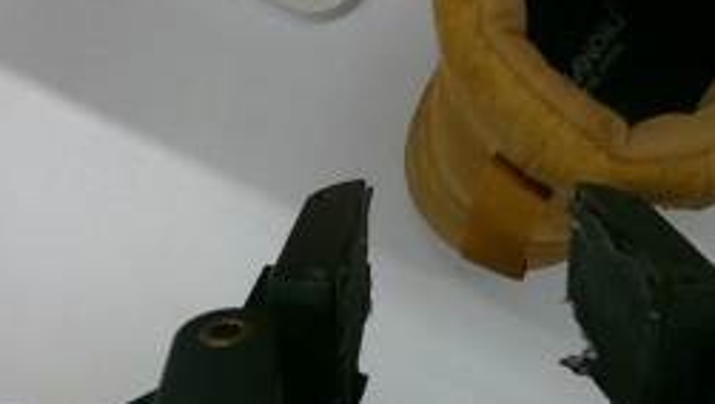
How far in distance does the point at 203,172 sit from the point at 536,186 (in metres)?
0.181

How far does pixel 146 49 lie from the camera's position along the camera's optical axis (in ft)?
0.921

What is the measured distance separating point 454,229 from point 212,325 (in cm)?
16.0

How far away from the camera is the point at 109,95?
0.283 metres

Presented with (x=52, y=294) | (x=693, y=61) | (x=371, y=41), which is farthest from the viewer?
(x=52, y=294)

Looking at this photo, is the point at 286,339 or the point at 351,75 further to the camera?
the point at 351,75

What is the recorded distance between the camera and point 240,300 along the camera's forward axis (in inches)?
10.71

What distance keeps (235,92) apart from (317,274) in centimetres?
21.3

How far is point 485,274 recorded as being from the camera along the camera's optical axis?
256mm

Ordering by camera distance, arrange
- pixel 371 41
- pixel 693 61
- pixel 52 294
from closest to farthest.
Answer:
1. pixel 693 61
2. pixel 371 41
3. pixel 52 294

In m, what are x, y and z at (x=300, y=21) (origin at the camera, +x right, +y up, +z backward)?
(-0.024, 0.079, -0.270)

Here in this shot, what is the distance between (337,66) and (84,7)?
0.388 ft

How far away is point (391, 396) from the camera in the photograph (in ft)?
0.857

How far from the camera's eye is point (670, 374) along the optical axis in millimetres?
70

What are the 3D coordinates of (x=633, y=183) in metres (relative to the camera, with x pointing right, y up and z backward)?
(0.050, 0.003, -0.108)

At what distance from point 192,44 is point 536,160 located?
0.202m

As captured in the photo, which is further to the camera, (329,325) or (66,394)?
(66,394)

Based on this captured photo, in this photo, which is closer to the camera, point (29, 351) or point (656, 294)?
point (656, 294)

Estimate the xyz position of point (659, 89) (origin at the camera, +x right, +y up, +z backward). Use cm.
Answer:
(10.2, 3.8, -19.9)

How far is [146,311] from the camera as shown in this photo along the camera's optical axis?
0.278 m

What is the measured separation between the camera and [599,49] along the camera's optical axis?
0.204 meters

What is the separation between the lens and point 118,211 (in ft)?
0.923

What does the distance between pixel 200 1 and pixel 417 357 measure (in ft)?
0.593
